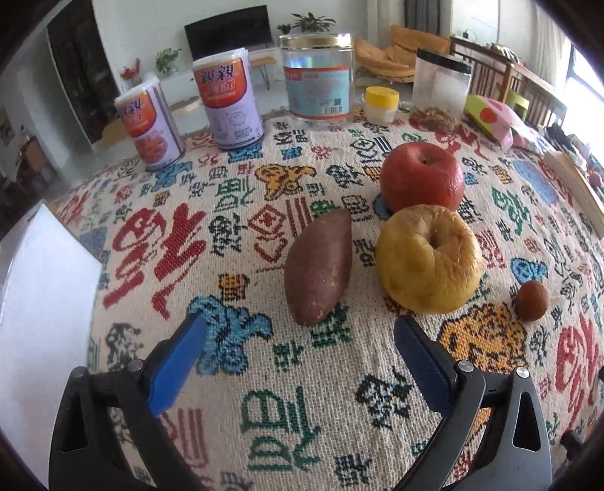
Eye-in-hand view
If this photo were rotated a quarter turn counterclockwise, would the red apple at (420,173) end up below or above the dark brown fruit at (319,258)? above
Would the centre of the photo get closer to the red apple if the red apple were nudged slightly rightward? no
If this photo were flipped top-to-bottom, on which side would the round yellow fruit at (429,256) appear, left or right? right
